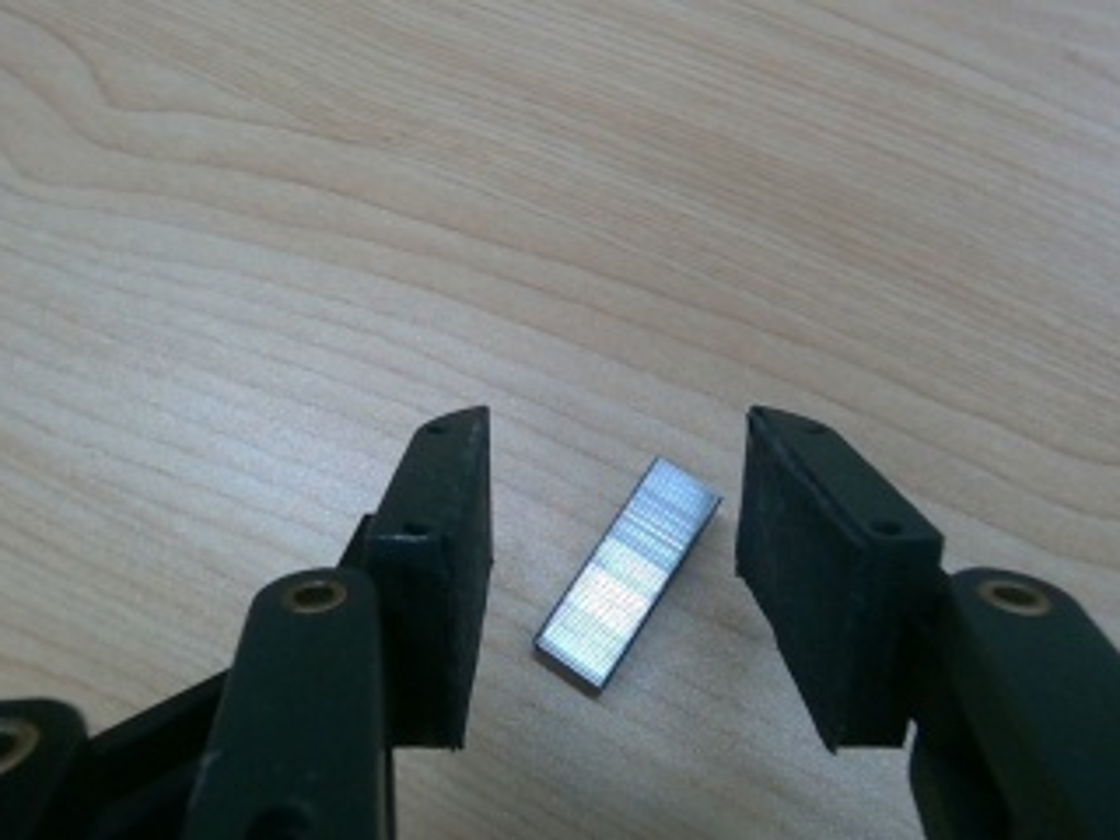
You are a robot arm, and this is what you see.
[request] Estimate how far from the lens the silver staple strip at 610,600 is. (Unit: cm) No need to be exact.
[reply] 11
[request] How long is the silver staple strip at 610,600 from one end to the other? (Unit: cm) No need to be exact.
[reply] 4
